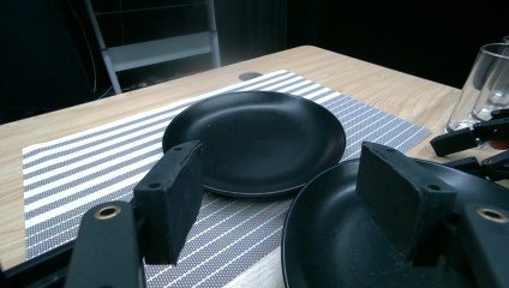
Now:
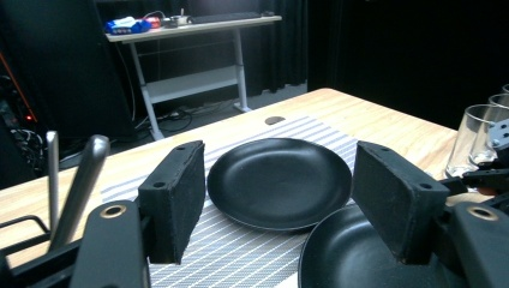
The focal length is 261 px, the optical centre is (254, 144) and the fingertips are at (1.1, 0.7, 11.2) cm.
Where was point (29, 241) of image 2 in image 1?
out of view
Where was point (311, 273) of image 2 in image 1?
[298, 247]
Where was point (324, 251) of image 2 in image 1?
[315, 219]
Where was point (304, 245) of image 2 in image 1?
[288, 212]
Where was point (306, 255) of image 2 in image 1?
[292, 225]
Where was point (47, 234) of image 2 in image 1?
out of view
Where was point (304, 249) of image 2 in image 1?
[288, 217]
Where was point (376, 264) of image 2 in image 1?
[377, 236]
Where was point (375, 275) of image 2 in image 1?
[376, 251]
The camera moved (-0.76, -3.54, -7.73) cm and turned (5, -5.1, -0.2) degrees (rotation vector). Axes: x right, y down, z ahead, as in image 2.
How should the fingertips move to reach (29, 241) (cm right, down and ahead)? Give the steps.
Match in image 1: out of view, so can't triangulate
Depth ≈ 16.9 cm
Right of the camera ≈ -14.7 cm
Down from the camera ≈ 6.4 cm
From the fingertips = (right, down, depth) − fingertips = (-14.7, 6.4, 16.9) − (1.1, 0.7, 11.2) = (-15.8, 5.7, 5.7) cm
Would the fingertips close on that exact spot? no
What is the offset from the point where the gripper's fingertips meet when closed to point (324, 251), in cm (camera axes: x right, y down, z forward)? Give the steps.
Match in image 1: (315, 219)
Lens distortion: small
Corrected for the turn = (315, 219) rotated by (-5, 5.1, 0.2) degrees = (342, 247)
Shift in x = 342 − 324 = 18 px
Pixels from centre = 342 − 254 = 88 px
Depth = (focal length × move right − pixels from centre × move ahead) / shift = (261 × (-0.76) − 88 × (-7.73)) / 18 = (-198.36 − (-680.24)) / 18 = 481.88 / 18 = 26.8 cm
Right of the camera ≈ 7.3 cm
Down from the camera ≈ 11.1 cm
From the fingertips = (right, down, depth) − fingertips = (7.3, 11.1, 26.8) − (1.1, 0.7, 11.2) = (6.2, 10.4, 15.6) cm
Would the fingertips close on that exact spot? no
